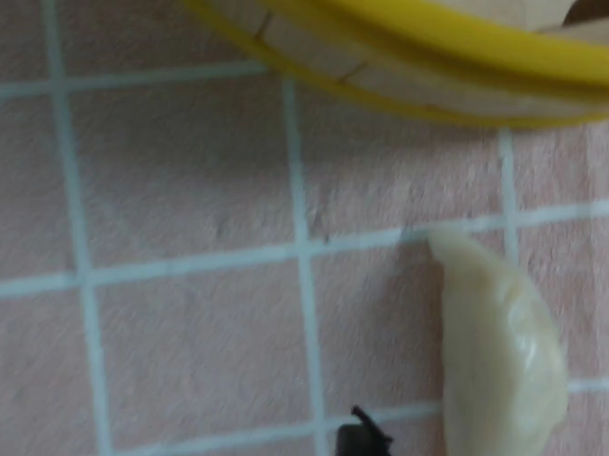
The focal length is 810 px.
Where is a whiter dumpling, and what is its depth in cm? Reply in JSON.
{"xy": [502, 352], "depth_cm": 18.7}
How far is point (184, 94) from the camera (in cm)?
18.0
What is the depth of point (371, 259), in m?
0.191
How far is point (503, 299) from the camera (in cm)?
18.6
